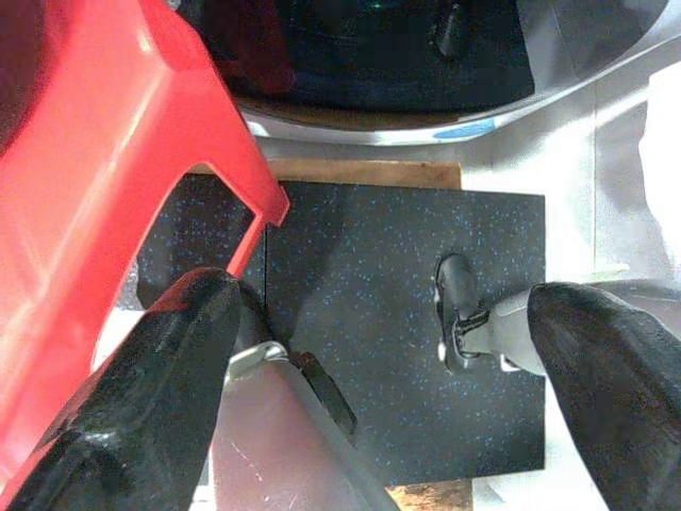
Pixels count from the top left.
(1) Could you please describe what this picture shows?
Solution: The picture shows a downward view past two dark gripper fingers, with a red plastic piece of furniture on the left, a dark speckled mat below, and a large object with a dark, glossy surface at the top.
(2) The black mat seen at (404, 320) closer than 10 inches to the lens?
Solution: No.
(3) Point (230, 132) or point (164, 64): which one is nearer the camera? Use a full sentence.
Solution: Checking point (230, 132) against point (164, 64), the one with less depth is point (164, 64).
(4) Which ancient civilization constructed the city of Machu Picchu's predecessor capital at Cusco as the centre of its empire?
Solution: The Inca civilization made Cusco the centre of its empire.
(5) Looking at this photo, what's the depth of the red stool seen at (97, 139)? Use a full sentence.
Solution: In this image, the depth of the red stool seen at (97, 139) is roughly 7.8 inches.
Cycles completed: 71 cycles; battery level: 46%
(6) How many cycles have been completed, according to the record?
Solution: According to the record, 71 cycles have been completed.
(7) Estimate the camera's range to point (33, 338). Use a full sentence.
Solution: In this image, the depth of point (33, 338) is roughly 7.5 inches.
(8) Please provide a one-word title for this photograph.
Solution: Gripper
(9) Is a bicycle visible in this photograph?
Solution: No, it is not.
